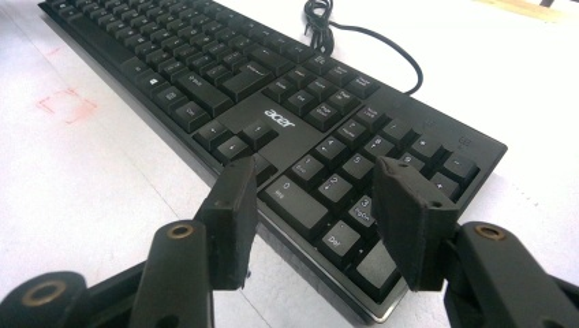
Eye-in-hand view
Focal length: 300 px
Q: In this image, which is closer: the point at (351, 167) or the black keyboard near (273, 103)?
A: the point at (351, 167)
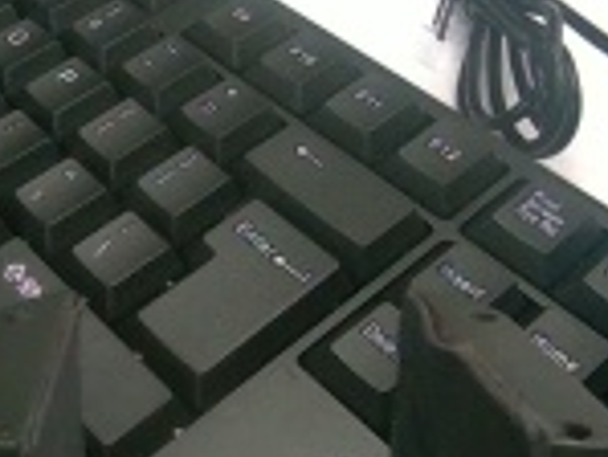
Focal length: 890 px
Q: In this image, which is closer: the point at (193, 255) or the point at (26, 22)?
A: the point at (193, 255)
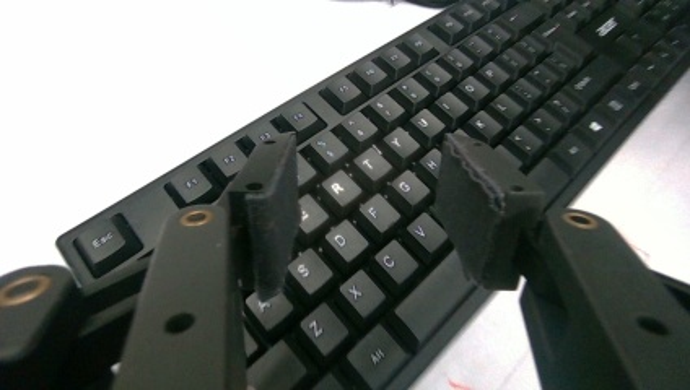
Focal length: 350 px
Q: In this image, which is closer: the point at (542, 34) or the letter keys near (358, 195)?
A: the letter keys near (358, 195)
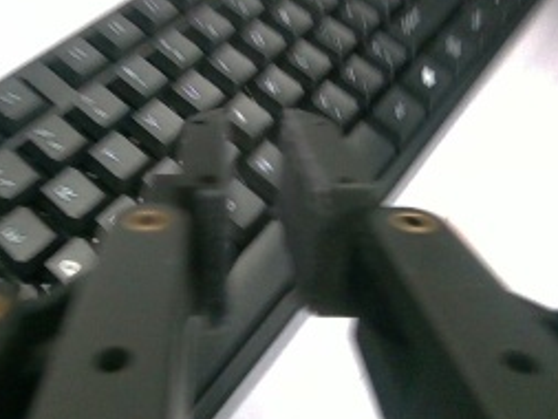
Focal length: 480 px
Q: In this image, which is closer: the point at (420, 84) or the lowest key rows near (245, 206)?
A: the lowest key rows near (245, 206)
